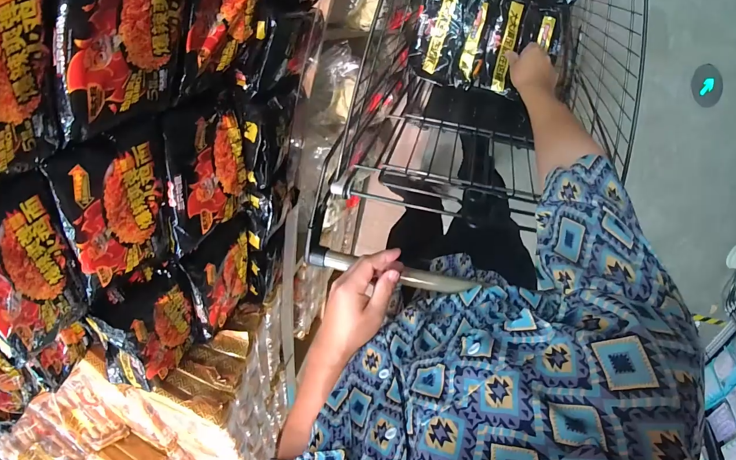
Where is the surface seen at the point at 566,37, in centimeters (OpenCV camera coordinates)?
(46.9, -47.7, 68.0)

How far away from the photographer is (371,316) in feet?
1.366

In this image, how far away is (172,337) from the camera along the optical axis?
1.540ft

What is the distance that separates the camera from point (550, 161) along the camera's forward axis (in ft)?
1.311

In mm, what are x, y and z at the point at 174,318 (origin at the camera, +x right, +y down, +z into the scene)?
(-295, 132, 466)

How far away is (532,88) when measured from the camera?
461 mm

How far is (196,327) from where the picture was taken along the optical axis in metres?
0.537

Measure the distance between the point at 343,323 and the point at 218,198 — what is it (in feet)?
0.765

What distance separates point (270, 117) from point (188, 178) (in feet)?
0.488

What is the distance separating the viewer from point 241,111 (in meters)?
0.459

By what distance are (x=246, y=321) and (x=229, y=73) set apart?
0.444 metres

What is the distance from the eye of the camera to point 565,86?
27.60 inches

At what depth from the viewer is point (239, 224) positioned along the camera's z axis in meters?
0.542

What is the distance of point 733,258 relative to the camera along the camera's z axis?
3.443 feet

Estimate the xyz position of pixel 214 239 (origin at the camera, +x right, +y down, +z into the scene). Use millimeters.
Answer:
(-229, 17, 496)

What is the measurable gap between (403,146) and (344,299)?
39.40 inches
